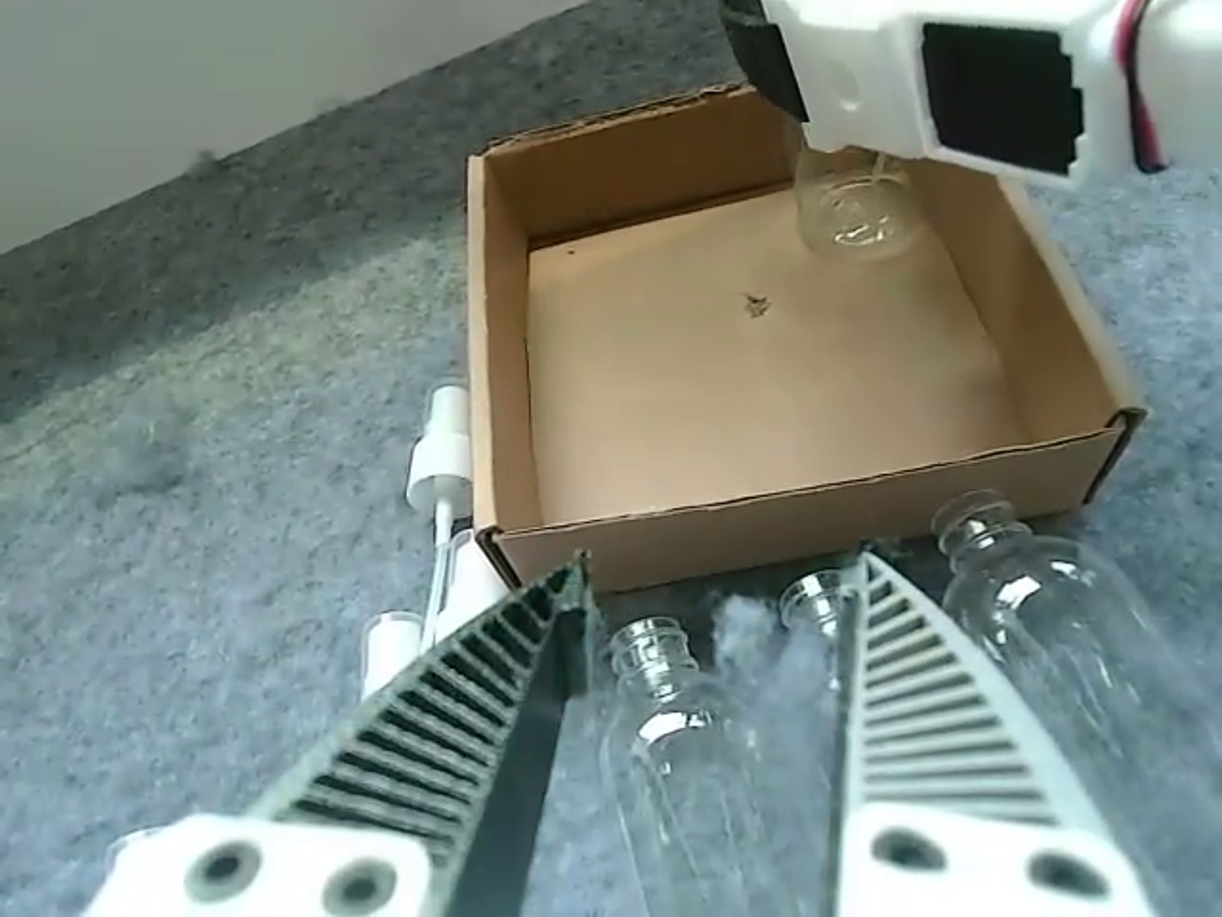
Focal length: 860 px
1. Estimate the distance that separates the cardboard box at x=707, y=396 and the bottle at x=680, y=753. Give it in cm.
10.6 cm
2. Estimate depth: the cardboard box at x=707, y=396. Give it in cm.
26.3 cm
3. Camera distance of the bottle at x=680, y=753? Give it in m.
0.209 m
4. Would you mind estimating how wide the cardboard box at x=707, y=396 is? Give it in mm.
153 mm
